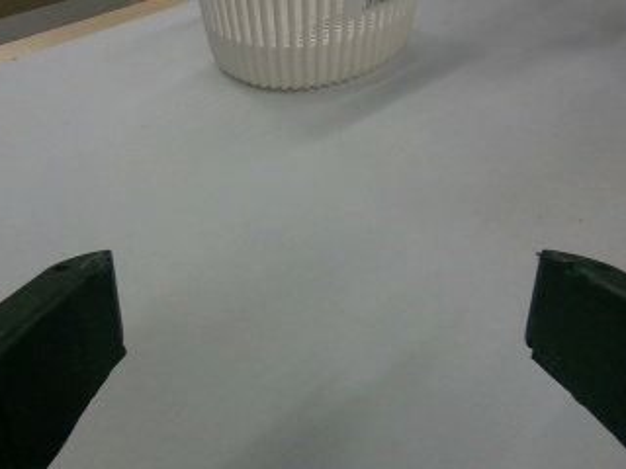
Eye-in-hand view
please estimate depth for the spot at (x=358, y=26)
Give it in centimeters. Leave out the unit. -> 26.4
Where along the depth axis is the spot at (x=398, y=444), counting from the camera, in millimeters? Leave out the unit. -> 140
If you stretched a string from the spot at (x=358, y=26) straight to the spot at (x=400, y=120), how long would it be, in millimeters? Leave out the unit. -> 64
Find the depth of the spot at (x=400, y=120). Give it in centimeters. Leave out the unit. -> 26.2
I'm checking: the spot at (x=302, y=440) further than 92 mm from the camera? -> yes
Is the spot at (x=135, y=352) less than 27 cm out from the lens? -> yes
